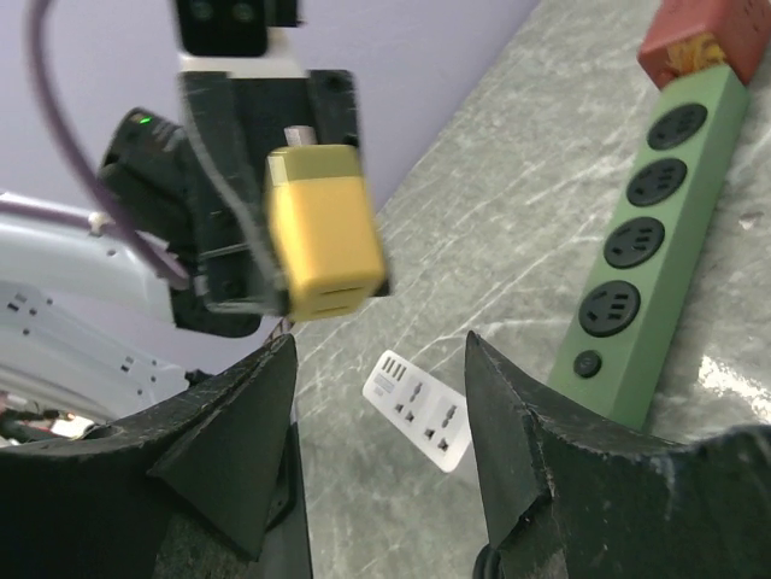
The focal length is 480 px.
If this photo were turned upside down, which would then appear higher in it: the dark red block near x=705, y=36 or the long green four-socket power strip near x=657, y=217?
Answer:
The long green four-socket power strip
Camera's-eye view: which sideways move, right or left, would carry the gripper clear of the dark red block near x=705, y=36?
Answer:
Left
